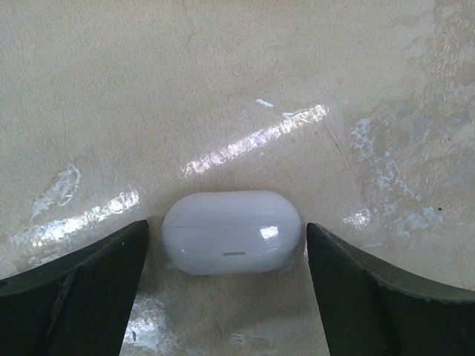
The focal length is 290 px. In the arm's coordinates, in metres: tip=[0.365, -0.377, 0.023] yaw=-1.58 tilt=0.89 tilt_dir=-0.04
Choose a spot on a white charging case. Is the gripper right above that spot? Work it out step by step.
White charging case: pixel (228, 231)
Going straight down, the gripper lands at: (226, 228)
Error right in the picture ≈ 0.000 m
Error up in the picture ≈ 0.000 m
Picture right, in the arm's axes = (cos(yaw), sin(yaw)) = (cos(-1.58), sin(-1.58)) = (-0.009, -1.000)
Picture up, in the arm's axes = (-sin(yaw), cos(yaw)) = (1.000, -0.009)
Move = error right · picture right + error up · picture up = 0.000 · (-0.009, -1.000) + 0.000 · (1.000, -0.009) = (0.000, 0.000) m
New position = tip + move = (0.365, -0.377) + (0.000, 0.000) = (0.365, -0.377) m
Length of the move = √(0.000² + 0.000²) = 0.000 m
Lined up (within 0.02 m)? 0.000 < 0.02, so yes
